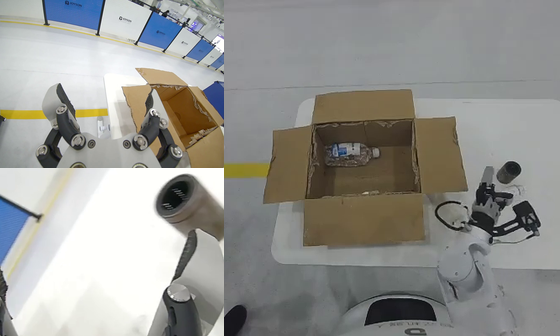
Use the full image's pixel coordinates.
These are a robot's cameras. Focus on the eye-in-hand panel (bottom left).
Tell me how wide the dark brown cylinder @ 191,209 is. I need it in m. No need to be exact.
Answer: roughly 0.05 meters
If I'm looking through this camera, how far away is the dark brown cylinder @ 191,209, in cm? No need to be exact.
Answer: roughly 22 centimeters
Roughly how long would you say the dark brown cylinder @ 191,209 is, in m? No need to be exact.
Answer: roughly 0.09 meters
